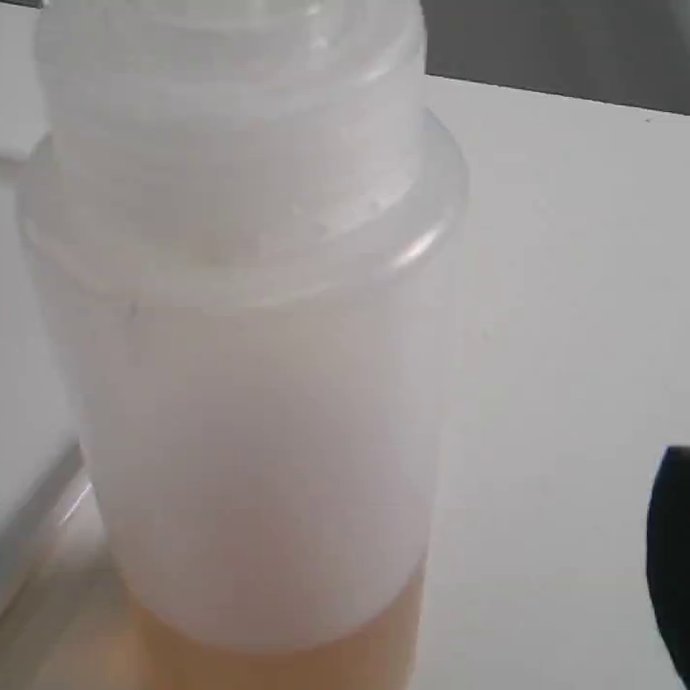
### how should u move the fingers to reach the bottle at [243, 423] (side, height, depth)
[inches] Answer in JSON. Count right and down and forward as positive.
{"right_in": -0.5, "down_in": -0.5, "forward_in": 0.2}

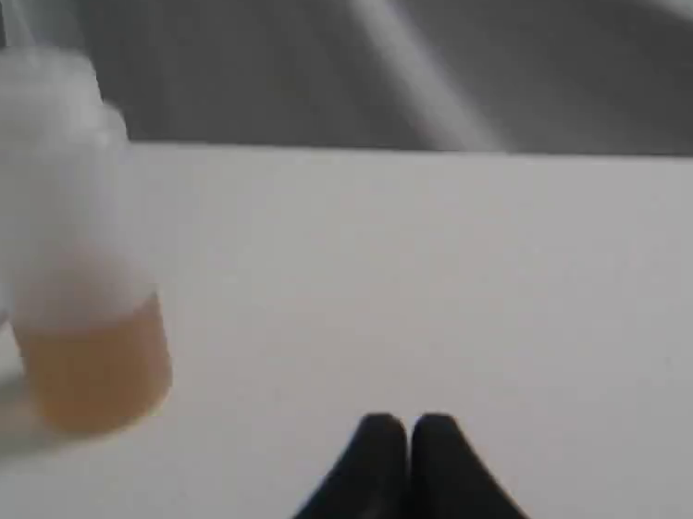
### how should u move the fingers to reach the bottle at [43, 136] (side, height, depth)
[inches] Answer in JSON. Use signs: + is right and down and forward.
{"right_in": -5.7, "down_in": -0.3, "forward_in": 8.9}

